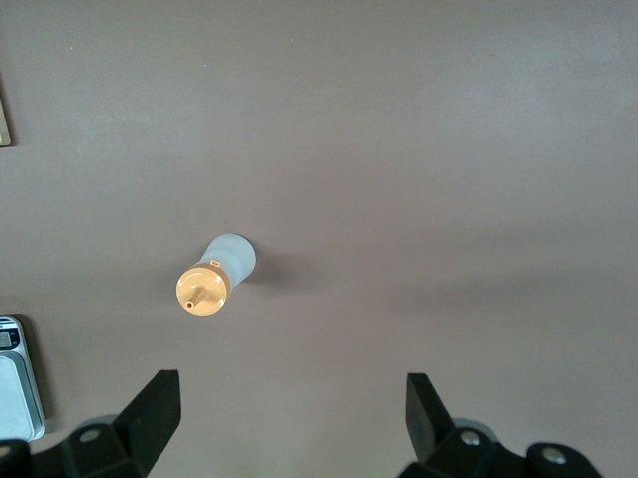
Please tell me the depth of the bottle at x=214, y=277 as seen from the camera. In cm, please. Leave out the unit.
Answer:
39.8
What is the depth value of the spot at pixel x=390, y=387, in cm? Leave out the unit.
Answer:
59.5
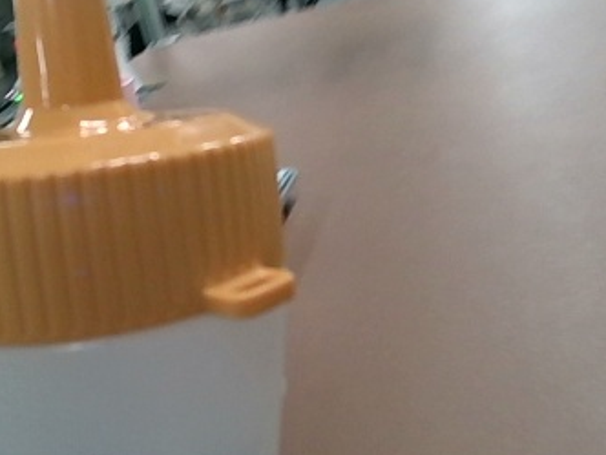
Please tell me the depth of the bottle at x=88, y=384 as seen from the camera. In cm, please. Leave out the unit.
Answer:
7.7
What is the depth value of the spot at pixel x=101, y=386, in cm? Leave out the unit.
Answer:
7.8
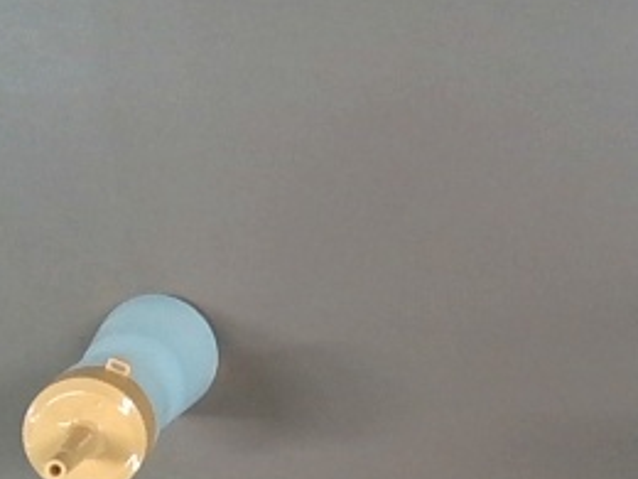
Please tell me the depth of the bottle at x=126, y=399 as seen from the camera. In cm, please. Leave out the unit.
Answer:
40.2
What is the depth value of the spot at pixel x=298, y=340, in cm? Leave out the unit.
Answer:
55.4
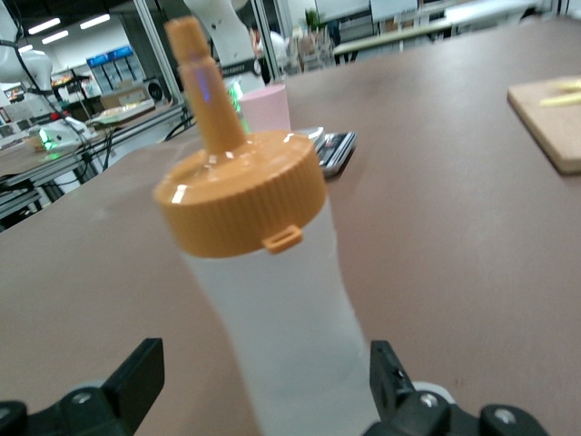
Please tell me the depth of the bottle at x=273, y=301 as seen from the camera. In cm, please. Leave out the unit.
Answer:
12.3
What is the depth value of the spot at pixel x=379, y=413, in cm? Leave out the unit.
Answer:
13.0
